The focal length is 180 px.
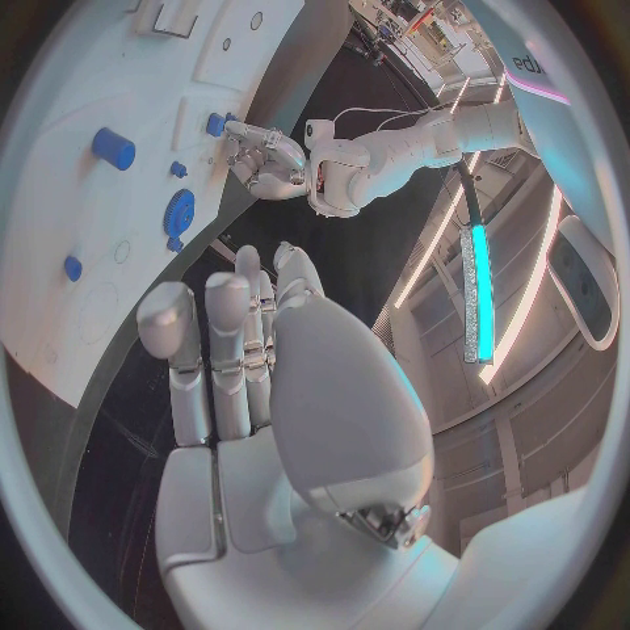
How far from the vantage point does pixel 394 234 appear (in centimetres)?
89.7

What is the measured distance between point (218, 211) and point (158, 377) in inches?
24.29

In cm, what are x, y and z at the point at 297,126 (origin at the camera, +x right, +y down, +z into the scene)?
(-4.3, -60.9, 56.4)

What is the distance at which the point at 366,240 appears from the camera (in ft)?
3.015

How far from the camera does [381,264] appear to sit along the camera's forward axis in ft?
3.242

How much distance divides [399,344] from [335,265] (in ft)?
4.440

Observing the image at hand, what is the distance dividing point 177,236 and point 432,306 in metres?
2.923

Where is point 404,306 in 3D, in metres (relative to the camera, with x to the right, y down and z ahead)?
(1.504, -0.099, 2.515)

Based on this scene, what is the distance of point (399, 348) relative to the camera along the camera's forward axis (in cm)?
183.2

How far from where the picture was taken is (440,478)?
1268 millimetres

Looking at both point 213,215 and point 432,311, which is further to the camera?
point 432,311

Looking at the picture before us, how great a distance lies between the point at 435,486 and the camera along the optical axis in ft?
4.107

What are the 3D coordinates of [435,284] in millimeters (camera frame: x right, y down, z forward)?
(1955, -373, 2306)

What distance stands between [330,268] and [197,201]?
82.2 cm

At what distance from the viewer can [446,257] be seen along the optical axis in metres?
2.250

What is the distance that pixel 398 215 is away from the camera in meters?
0.848

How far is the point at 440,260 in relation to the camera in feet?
6.754

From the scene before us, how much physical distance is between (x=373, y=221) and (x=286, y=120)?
24.17 inches

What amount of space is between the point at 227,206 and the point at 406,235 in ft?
3.067

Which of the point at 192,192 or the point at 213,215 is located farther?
the point at 213,215

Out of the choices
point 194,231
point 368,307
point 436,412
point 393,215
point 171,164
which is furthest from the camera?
point 436,412

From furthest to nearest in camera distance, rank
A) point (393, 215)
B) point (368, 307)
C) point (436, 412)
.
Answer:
point (436, 412) → point (368, 307) → point (393, 215)

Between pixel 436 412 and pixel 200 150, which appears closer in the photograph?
pixel 200 150
